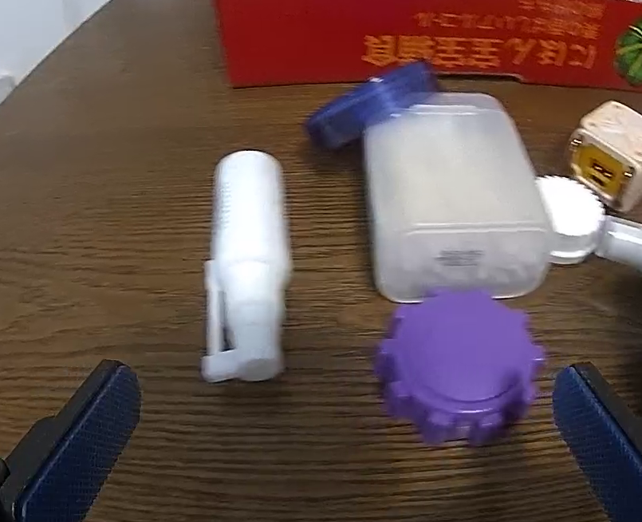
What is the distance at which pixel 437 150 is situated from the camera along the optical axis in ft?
0.577

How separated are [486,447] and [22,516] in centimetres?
12.9

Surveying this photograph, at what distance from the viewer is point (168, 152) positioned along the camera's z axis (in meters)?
0.254

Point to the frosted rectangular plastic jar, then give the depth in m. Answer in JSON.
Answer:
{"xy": [451, 209], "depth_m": 0.158}

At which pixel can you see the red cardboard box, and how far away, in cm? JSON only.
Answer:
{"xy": [451, 45], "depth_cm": 26.7}

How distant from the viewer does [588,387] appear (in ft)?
0.306

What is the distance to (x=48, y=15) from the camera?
2.095ft

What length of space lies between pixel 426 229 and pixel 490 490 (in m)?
0.085

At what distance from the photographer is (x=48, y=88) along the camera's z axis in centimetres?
32.7

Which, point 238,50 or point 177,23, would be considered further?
point 177,23

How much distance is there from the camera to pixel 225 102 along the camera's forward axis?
0.934ft

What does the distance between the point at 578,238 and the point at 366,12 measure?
171mm

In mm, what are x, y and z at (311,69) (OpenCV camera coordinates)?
(-7, -116, 283)

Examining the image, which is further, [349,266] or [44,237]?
[44,237]

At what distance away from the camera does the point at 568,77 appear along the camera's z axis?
0.279 meters

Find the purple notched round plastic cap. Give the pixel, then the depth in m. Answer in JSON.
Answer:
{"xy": [455, 374], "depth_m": 0.141}

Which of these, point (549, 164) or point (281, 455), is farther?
point (549, 164)

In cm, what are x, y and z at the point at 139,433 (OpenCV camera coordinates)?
(-6.1, 5.8, 15.0)

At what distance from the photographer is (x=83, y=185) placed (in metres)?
0.240

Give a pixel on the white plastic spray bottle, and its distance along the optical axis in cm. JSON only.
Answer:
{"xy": [249, 266], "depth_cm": 16.6}

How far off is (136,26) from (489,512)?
1.499 feet
